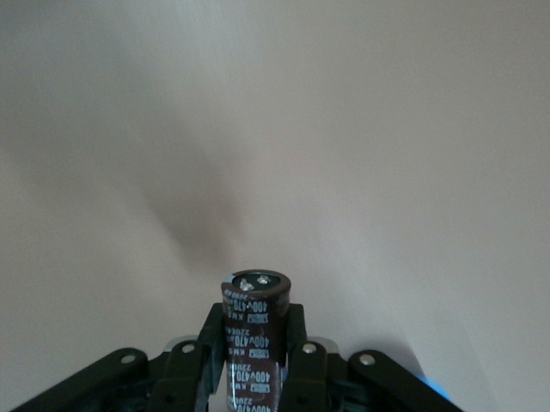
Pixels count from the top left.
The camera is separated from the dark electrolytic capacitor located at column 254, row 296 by 13 centimetres.
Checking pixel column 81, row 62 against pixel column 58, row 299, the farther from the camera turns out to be pixel column 58, row 299.
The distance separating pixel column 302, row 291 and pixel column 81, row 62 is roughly 20 centimetres.
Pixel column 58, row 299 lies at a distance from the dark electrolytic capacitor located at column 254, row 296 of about 17 centimetres.
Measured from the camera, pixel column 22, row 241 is 21 centimetres away.
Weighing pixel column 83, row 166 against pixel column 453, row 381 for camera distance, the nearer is pixel column 83, row 166.
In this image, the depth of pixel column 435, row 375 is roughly 27 centimetres.
